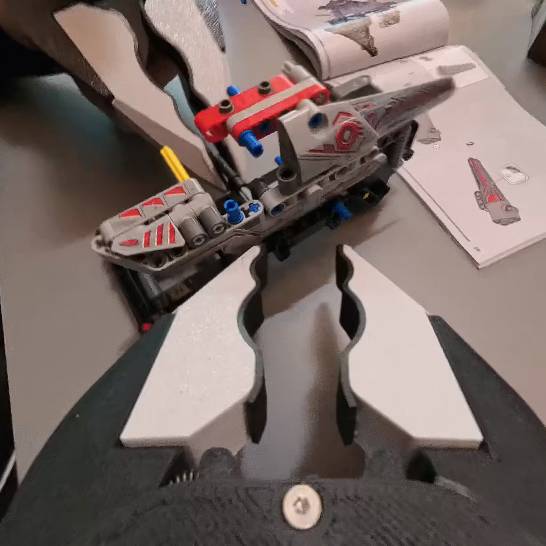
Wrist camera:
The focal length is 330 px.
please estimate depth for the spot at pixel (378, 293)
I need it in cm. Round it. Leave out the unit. 10
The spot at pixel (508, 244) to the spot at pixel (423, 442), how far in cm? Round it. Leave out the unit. 18
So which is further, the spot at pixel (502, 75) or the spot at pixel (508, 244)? spot at pixel (502, 75)
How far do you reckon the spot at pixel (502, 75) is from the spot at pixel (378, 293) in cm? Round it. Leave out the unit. 29
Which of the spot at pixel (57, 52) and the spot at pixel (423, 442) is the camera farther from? spot at pixel (57, 52)
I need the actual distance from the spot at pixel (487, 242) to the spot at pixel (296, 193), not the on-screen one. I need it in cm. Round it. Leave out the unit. 13
